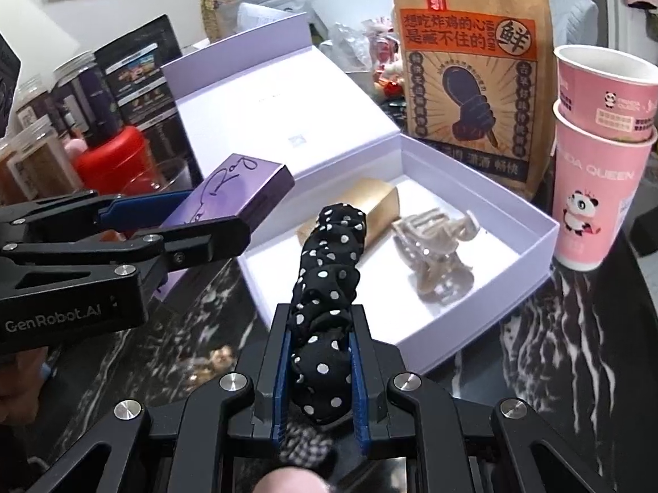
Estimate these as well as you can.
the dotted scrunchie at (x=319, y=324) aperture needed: 2.0 centimetres
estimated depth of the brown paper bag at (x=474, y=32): 26.3 centimetres
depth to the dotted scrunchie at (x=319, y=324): 10.5 centimetres
